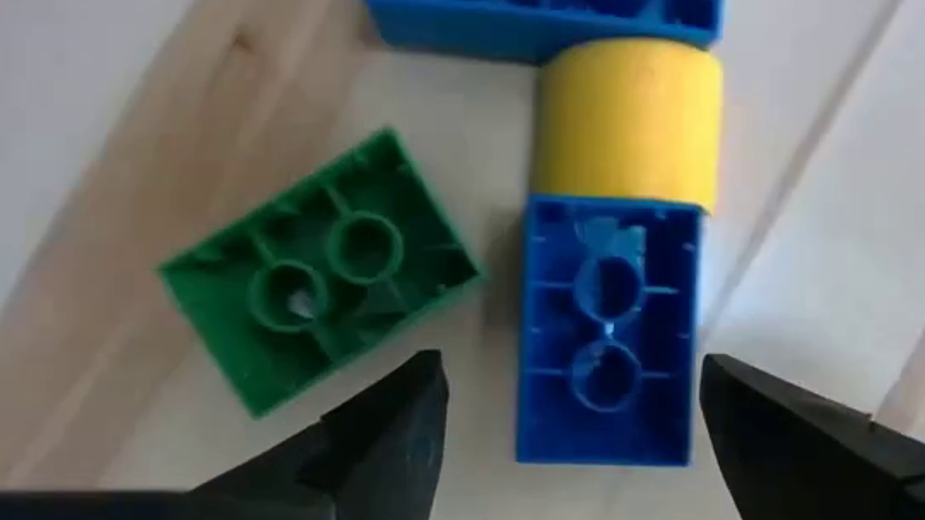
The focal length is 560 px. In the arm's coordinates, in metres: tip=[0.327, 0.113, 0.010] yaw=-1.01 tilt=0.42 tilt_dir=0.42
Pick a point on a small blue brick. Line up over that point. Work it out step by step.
Small blue brick: pixel (607, 354)
Going straight down, the gripper lands at: (578, 374)
Error right in the picture ~ 0.004 m
Error up in the picture ~ 0.005 m
Picture right, in the arm's axes = (cos(yaw), sin(yaw)) = (cos(-1.01), sin(-1.01)) = (0.532, -0.847)
Picture up, in the arm's axes = (-sin(yaw), cos(yaw)) = (0.847, 0.532)
Move = error right * picture right + error up * picture up = 0.004 * (0.532, -0.847) + 0.005 * (0.847, 0.532) = (0.006, -0.001) m
New position = tip + move = (0.327, 0.113) + (0.006, -0.001) = (0.333, 0.112) m
Distance to move = sqrt(0.006**2 + (-0.001)**2) = 0.006 m
Lined up before moving (within 0.02 m)? 0.006 < 0.02, so yes
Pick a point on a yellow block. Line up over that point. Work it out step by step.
Yellow block: pixel (630, 125)
Going straight down, the gripper lands at: (578, 374)
Error right in the picture ~ 0.008 m
Error up in the picture ~ 0.046 m
Picture right, in the arm's axes = (cos(yaw), sin(yaw)) = (cos(-1.01), sin(-1.01)) = (0.532, -0.847)
Picture up, in the arm's axes = (-sin(yaw), cos(yaw)) = (0.847, 0.532)
Move = error right * picture right + error up * picture up = 0.008 * (0.532, -0.847) + 0.046 * (0.847, 0.532) = (0.043, 0.018) m
New position = tip + move = (0.327, 0.113) + (0.043, 0.018) = (0.370, 0.131) m
Distance to move = sqrt(0.043**2 + 0.018**2) = 0.047 m
Lined up before moving (within 0.02 m)? 0.047 >= 0.02, so no
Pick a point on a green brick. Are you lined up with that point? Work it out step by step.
Green brick: pixel (322, 267)
Going straight down, the gripper lands at: (578, 374)
Error right in the picture ~ -0.049 m
Error up in the picture ~ 0.020 m
Picture right, in the arm's axes = (cos(yaw), sin(yaw)) = (cos(-1.01), sin(-1.01)) = (0.532, -0.847)
Picture up, in the arm's axes = (-sin(yaw), cos(yaw)) = (0.847, 0.532)
Move = error right * picture right + error up * picture up = -0.049 * (0.532, -0.847) + 0.020 * (0.847, 0.532) = (-0.009, 0.052) m
New position = tip + move = (0.327, 0.113) + (-0.009, 0.052) = (0.318, 0.165) m
Distance to move = sqrt((-0.009)**2 + 0.052**2) = 0.053 m
Lined up (within 0.02 m)? 0.053 >= 0.02, so no
